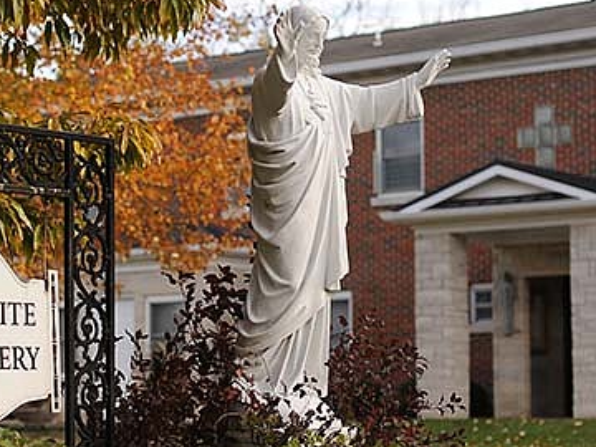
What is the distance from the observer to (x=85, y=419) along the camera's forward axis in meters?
9.04

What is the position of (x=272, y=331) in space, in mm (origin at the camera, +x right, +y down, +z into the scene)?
(-144, 611, 9486)

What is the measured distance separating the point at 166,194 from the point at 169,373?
41.5ft

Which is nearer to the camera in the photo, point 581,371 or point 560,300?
point 581,371

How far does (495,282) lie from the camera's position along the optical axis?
26.1 metres

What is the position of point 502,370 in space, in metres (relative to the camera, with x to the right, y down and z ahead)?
(3.07, 2.21, 25.53)

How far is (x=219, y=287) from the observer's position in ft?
31.9

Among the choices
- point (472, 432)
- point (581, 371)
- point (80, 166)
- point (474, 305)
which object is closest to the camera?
point (80, 166)

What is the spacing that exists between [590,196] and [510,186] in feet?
4.85

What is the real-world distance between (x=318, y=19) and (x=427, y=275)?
15.5 meters

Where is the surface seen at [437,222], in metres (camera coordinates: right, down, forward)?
(2.03, -0.01, 24.72)

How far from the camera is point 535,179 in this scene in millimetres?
23893

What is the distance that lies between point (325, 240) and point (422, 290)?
1528 centimetres

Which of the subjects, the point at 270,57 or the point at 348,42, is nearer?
the point at 270,57

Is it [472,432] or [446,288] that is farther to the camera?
[446,288]

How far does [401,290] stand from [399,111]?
18.5 m

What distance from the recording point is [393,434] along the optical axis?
862 centimetres

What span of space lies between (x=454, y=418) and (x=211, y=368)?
1494cm

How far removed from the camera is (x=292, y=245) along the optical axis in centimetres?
950

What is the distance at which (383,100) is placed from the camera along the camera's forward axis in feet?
33.3

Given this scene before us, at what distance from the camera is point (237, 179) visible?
2222 cm

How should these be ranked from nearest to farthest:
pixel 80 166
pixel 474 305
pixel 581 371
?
pixel 80 166
pixel 581 371
pixel 474 305

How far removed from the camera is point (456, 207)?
80.0ft
